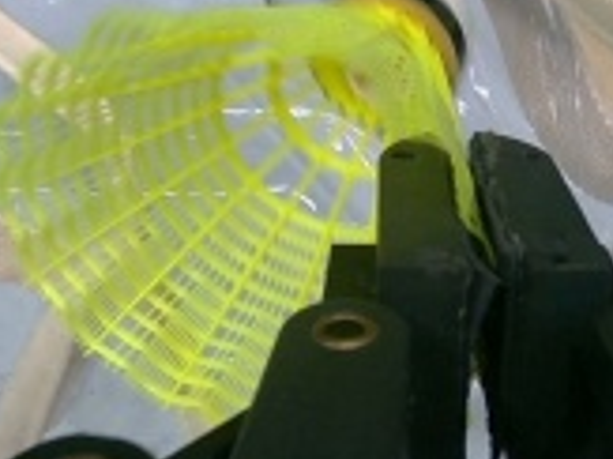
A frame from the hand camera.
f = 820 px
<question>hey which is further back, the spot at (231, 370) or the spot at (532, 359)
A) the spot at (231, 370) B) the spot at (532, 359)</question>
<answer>A</answer>
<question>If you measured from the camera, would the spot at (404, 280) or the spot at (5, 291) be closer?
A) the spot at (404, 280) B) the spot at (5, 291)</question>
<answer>A</answer>
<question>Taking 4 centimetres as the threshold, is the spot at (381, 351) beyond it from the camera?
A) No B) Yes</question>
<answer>B</answer>
